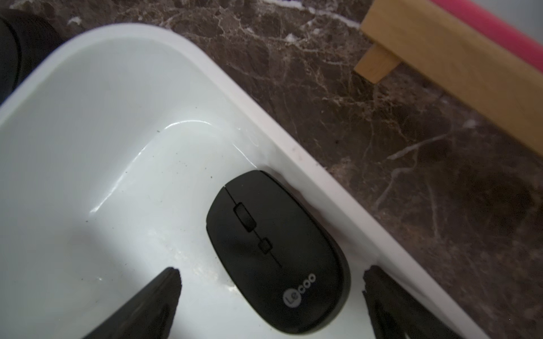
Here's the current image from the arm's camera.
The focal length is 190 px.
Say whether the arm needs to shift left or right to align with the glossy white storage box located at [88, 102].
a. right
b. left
b
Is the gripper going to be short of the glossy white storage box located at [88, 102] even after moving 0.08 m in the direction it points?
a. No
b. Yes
a
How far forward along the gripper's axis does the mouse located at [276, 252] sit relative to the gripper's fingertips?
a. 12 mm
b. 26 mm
a
